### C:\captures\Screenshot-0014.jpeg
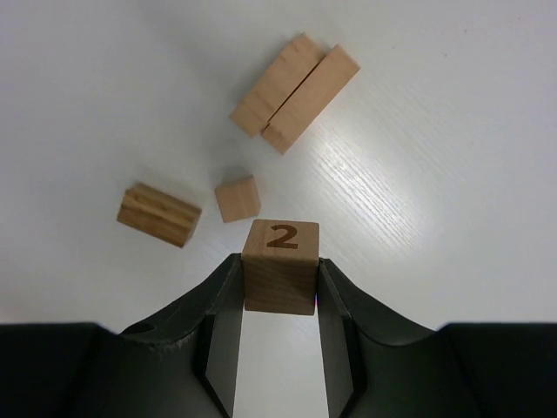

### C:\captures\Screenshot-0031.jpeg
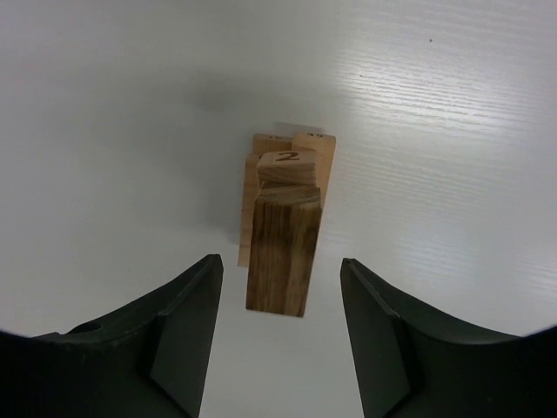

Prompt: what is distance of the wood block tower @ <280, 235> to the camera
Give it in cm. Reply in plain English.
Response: Approximately 15.3 centimetres.

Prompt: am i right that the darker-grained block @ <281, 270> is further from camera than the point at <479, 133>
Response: no

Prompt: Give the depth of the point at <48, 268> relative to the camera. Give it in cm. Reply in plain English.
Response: Close to 27.6 centimetres.

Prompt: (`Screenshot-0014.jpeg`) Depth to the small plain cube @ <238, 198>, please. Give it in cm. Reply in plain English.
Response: I'd estimate 27.5 centimetres.

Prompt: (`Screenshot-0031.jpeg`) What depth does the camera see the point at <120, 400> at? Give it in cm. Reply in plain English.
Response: 6.1 centimetres, roughly.

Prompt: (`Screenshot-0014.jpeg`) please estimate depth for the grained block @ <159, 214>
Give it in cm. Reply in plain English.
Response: Roughly 27.9 centimetres from the viewpoint.

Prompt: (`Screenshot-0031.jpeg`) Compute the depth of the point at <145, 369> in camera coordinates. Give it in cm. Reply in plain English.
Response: I'd estimate 6.7 centimetres.

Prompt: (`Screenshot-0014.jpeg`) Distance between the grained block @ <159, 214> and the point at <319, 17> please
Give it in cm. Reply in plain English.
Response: I'd say 20.1 centimetres.

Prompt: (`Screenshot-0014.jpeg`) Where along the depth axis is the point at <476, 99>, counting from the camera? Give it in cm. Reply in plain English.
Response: Close to 28.0 centimetres.

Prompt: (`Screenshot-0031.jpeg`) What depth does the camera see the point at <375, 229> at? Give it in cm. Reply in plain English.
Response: Somewhere near 24.1 centimetres.

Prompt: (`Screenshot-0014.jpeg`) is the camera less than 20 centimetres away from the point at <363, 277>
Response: no

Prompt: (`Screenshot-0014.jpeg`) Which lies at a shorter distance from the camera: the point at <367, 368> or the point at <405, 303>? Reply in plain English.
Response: The point at <367, 368>, it seems.

